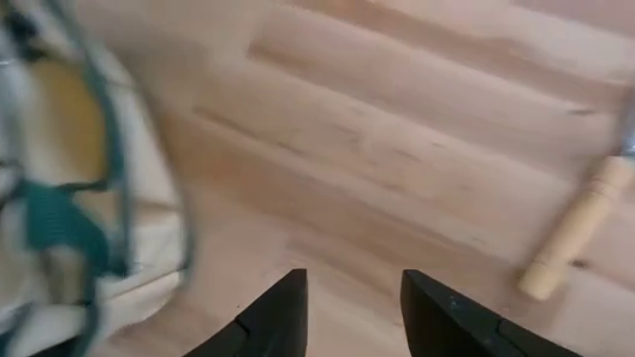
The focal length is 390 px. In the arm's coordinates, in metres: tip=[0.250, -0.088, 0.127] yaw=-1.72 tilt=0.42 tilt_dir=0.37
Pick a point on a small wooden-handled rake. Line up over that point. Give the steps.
Small wooden-handled rake: pixel (597, 204)
Spot straight below the gripper: (389, 246)
Gap right in the image: about 0.124 m
Gap up in the image: about 0.026 m
Image right, in the arm's axes = (cos(yaw), sin(yaw)) = (cos(-1.72), sin(-1.72)) = (-0.149, -0.989)
Image up, in the arm's axes = (-sin(yaw), cos(yaw)) = (0.989, -0.149)
Move = gap right * image right + gap up * image up = 0.124 * (-0.149, -0.989) + 0.026 * (0.989, -0.149) = (0.007, -0.127) m
Target = tip + move = (0.250, -0.088) + (0.007, -0.127) = (0.257, -0.215) m
Length of the move = sqrt(0.007^2 + (-0.127)^2) = 0.127 m
Already lined up (within 0.02 m)? 0.127 >= 0.02, so no
